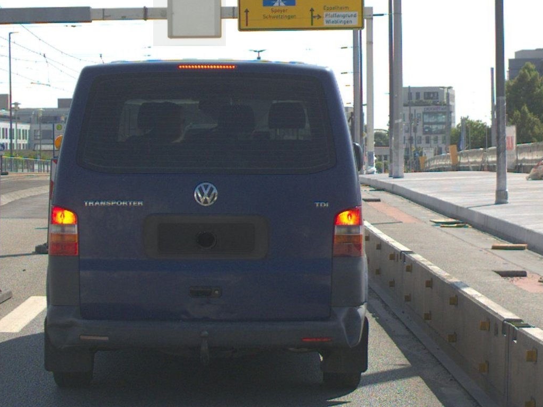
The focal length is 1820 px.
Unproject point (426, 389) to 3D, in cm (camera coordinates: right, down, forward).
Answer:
(94, 112, 1108)

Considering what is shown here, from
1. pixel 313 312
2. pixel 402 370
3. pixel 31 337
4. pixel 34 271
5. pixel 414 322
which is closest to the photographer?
pixel 313 312

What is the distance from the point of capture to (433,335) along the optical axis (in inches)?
552

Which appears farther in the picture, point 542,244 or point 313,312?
point 542,244

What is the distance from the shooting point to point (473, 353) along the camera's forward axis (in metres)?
11.8

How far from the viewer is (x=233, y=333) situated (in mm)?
9922

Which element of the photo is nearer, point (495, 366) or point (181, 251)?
point (181, 251)

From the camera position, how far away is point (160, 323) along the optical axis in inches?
393

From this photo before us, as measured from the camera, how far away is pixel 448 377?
11776mm

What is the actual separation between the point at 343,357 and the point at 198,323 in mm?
943

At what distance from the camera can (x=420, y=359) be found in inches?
499

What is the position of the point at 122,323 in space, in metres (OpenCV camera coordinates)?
(-0.82, 0.65, 9.99)

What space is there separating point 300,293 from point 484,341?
5.62 ft

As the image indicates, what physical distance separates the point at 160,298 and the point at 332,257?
0.97 meters

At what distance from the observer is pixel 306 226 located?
32.8ft

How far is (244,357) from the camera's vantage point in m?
10.1

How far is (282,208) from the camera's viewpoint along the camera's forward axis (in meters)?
9.98

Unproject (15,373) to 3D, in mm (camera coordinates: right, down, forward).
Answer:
(-1637, 1080, 11627)

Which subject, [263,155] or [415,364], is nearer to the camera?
[263,155]

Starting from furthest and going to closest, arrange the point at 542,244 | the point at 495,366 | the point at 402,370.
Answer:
the point at 542,244 > the point at 402,370 > the point at 495,366

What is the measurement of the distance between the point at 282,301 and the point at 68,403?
4.68ft

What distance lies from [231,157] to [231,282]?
68cm

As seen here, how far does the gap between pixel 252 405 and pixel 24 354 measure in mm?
2856
